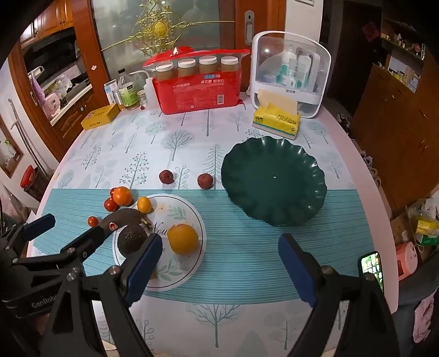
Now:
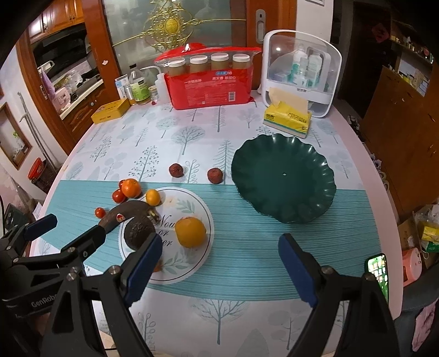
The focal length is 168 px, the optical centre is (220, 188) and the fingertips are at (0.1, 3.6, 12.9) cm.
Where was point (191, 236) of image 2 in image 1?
[183, 242]
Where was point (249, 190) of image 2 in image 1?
[240, 194]
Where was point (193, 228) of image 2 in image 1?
[185, 234]
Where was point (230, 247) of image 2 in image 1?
[222, 252]
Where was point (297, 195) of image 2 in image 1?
[288, 197]
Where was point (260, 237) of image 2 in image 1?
[252, 241]
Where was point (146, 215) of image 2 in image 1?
[138, 223]
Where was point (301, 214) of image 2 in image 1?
[293, 216]
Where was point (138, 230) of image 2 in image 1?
[131, 239]
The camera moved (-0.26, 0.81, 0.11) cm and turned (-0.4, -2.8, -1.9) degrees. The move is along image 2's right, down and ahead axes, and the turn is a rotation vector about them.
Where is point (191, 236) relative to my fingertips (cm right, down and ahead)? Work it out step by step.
In image 1: (183, 242)
Lens distortion: small
With the camera's turn undone = (183, 242) rotated by (0.4, 2.8, 1.9) degrees = (190, 239)
Shift in y = 239 - 236 = 3 px, too small to triangulate
Depth ≈ 25.4 cm
Right of the camera ≈ -4.6 cm
Down from the camera ≈ 7.4 cm
Offset = (right, down, depth) - fingertips = (-4.6, 7.4, 25.4) - (0.1, 3.6, 12.9) = (-4.7, 3.8, 12.5) cm
Between the fingers? no
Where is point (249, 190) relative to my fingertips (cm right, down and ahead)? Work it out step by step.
In image 1: (240, 194)
Lens distortion: small
With the camera's turn undone = (240, 194) rotated by (0.4, 2.8, 1.9) degrees = (248, 194)
Shift in y = 194 - 190 = 4 px, too small to triangulate
Depth ≈ 32.6 cm
Right of the camera ≈ 5.8 cm
Down from the camera ≈ 0.3 cm
Offset = (right, down, depth) - fingertips = (5.8, 0.3, 32.6) - (0.1, 3.6, 12.9) = (5.7, -3.3, 19.7) cm
Between the fingers? no
